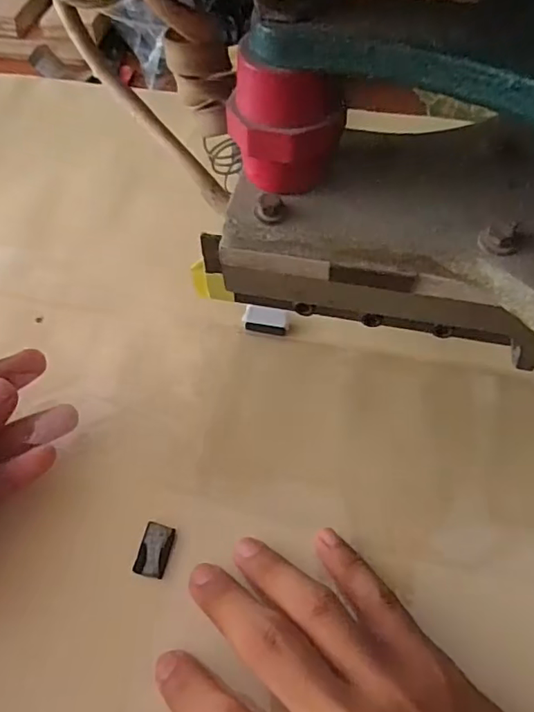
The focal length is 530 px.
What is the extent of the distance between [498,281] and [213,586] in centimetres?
16.0

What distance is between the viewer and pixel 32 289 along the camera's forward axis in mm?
328

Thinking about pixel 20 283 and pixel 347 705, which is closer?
pixel 347 705

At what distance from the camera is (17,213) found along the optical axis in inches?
14.59

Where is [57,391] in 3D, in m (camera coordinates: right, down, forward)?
(-0.109, 0.018, 0.276)

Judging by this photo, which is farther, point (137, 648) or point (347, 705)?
point (137, 648)

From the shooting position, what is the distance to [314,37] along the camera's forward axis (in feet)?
0.490

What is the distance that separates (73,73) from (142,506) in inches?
15.73

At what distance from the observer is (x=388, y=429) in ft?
0.872

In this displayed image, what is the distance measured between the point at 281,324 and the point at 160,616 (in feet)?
0.517

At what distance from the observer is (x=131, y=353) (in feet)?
0.988

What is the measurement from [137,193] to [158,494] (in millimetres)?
222

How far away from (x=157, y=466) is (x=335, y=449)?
0.088 metres

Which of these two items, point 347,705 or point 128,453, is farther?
point 128,453

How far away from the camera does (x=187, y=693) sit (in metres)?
0.195

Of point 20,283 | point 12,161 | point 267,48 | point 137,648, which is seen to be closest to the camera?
point 267,48

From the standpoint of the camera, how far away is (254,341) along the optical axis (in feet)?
0.987

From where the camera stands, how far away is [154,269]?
346 mm

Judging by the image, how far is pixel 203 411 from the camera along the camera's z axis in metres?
0.278

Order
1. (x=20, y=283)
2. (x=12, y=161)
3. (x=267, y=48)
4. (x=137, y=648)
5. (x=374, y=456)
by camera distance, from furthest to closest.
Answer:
(x=12, y=161)
(x=20, y=283)
(x=374, y=456)
(x=137, y=648)
(x=267, y=48)

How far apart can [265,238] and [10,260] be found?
0.224 meters

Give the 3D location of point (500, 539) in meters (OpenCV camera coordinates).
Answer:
(0.104, 0.082, 0.237)

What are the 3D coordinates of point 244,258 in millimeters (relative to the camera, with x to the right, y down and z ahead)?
(-8, -37, 200)
